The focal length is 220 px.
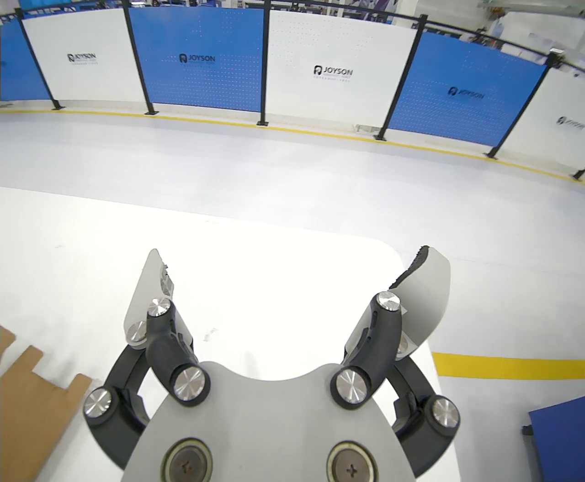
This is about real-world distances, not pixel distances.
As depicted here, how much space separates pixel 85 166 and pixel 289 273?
2.170 meters

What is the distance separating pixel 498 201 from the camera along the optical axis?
5.909ft

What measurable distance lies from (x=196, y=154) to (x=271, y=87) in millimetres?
1077

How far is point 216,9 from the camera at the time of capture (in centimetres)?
179.5

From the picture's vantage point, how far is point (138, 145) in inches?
78.87

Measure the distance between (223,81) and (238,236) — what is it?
246.9cm

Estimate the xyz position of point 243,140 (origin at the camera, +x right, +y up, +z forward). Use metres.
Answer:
(-0.347, 0.963, 2.185)

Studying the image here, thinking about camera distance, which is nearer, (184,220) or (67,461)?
(67,461)

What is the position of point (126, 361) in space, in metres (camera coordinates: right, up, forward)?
(-0.055, -0.046, 0.080)

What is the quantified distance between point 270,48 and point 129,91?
1689 millimetres

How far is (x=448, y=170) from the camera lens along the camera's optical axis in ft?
6.927

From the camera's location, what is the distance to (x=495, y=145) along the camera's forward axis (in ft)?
7.574

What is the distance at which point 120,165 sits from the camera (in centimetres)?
176.3

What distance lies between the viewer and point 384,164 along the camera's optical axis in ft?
6.828

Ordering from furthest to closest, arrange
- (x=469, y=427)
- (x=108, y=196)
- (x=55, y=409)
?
(x=108, y=196)
(x=469, y=427)
(x=55, y=409)

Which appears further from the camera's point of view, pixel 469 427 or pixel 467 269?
pixel 467 269

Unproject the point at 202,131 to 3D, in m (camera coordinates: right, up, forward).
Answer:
(-0.786, 1.109, 2.281)

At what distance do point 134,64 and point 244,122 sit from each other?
1268 millimetres

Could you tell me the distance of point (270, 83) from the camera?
2.169m

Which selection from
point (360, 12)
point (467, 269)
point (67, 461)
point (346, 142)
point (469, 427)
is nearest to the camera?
point (67, 461)

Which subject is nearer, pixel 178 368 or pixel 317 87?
pixel 178 368

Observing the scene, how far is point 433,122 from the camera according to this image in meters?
2.256

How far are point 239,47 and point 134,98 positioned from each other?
4.605 feet
